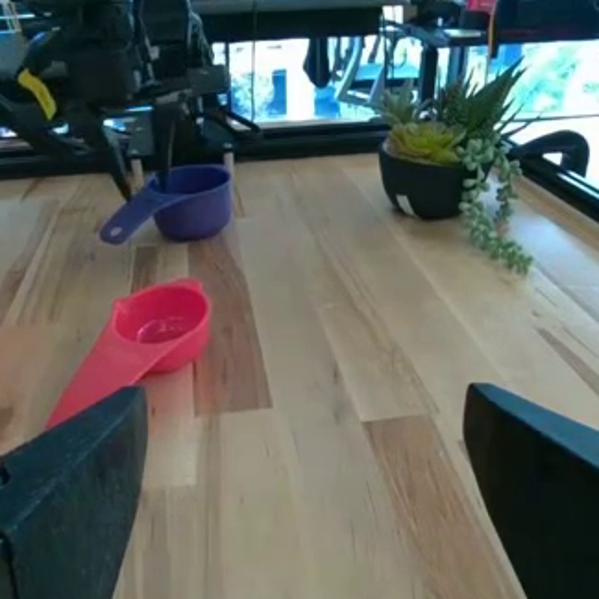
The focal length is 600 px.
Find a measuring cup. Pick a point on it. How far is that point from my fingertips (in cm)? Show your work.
Where the fingertips would meet: pixel (313, 409), depth ~ 10.9 cm
Measuring cup: pixel (189, 209), depth ~ 50.5 cm
Forward = object depth - fingertip depth = 50.5 - 10.9 = 39.6 cm
Right of the fingertips ~ -6.6 cm
Down from the fingertips ~ -10.0 cm
Straight-line distance = sqrt(forward**2 + right**2 + down**2) = sqrt(39.6**2 + (-6.6)**2 + (-10.0)**2) = 41.4 cm
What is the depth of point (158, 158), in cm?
50.9
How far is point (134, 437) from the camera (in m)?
0.10
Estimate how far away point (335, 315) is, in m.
0.41
